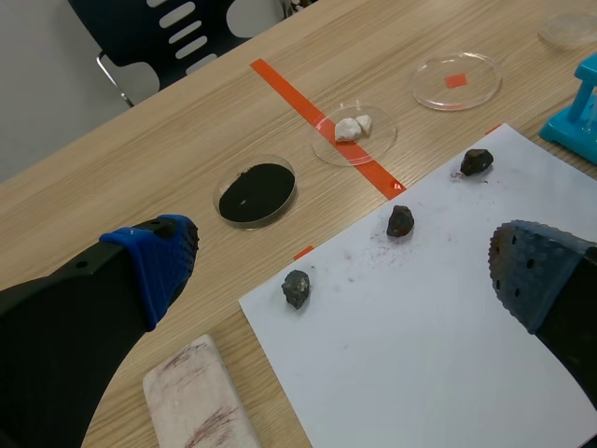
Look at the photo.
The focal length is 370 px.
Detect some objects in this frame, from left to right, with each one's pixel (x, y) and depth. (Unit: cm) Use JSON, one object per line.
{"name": "black chair", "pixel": [127, 32], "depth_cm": 95.3}
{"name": "petri dish", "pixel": [258, 190], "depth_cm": 38.2}
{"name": "black powder", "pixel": [262, 189], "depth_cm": 38.1}
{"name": "dark rock", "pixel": [296, 286], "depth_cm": 29.3}
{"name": "white rock", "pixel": [348, 129], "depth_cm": 38.5}
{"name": "white rock", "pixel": [365, 122], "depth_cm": 38.4}
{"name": "petri dish", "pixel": [383, 136], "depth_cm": 38.3}
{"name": "white sheet of paper", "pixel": [394, 331], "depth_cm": 27.1}
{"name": "dark rock", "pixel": [401, 221], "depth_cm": 30.2}
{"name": "petri dish", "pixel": [456, 80], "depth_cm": 40.1}
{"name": "dark rock", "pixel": [474, 161], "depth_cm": 31.6}
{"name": "petri dish", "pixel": [574, 29], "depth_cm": 39.5}

